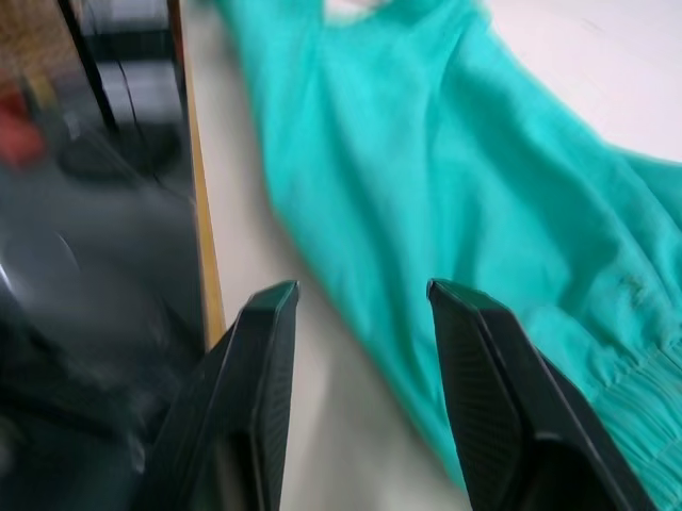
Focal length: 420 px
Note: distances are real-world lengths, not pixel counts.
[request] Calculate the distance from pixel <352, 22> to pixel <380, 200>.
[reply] ~16.7 centimeters.
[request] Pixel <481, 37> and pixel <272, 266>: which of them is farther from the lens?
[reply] Pixel <481, 37>.
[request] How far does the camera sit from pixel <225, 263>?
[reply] ~16.3 centimeters.
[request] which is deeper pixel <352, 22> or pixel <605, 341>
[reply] Pixel <352, 22>.
